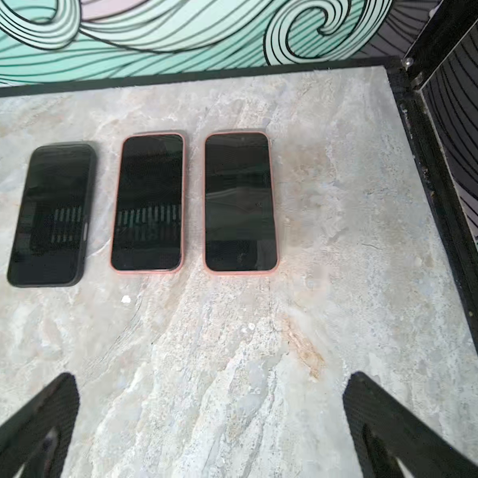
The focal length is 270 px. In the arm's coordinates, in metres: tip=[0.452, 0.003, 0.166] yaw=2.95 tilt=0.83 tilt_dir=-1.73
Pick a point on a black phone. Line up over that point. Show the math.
Black phone: pixel (148, 243)
Going straight down, the gripper lands at: (211, 360)
Gap right in the image ≈ -0.062 m
Gap up in the image ≈ 0.102 m
Image right, in the arm's axes = (cos(yaw), sin(yaw)) = (cos(2.95), sin(2.95)) = (-0.982, 0.190)
Image up, in the arm's axes = (-sin(yaw), cos(yaw)) = (-0.190, -0.982)
Move = gap right · image right + gap up · image up = -0.062 · (-0.982, 0.190) + 0.102 · (-0.190, -0.982) = (0.042, -0.112) m
Target = tip + move = (0.452, 0.003) + (0.042, -0.112) = (0.494, -0.109) m
Length of the move = √(0.042² + (-0.112)²) = 0.120 m
Lined up before moving (within 0.02 m)? 0.120 ≥ 0.02, so no
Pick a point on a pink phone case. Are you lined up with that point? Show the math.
Pink phone case: pixel (217, 273)
Going straight down, the gripper lands at: (211, 360)
Gap right in the image ≈ 0.007 m
Gap up in the image ≈ 0.074 m
Image right, in the arm's axes = (cos(yaw), sin(yaw)) = (cos(2.95), sin(2.95)) = (-0.982, 0.190)
Image up, in the arm's axes = (-sin(yaw), cos(yaw)) = (-0.190, -0.982)
Move = gap right · image right + gap up · image up = 0.007 · (-0.982, 0.190) + 0.074 · (-0.190, -0.982) = (-0.021, -0.071) m
Target = tip + move = (0.452, 0.003) + (-0.021, -0.071) = (0.431, -0.068) m
Length of the move = √((-0.021)² + (-0.071)²) = 0.074 m
Lined up (within 0.02 m)? 0.074 ≥ 0.02, so no
